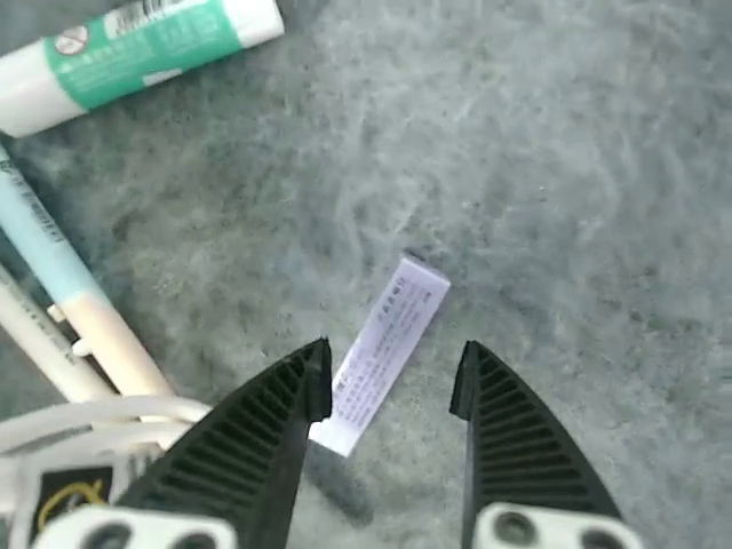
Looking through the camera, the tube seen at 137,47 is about 136 mm away.
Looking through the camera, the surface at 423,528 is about 169 mm away.
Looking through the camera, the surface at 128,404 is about 150 mm away.
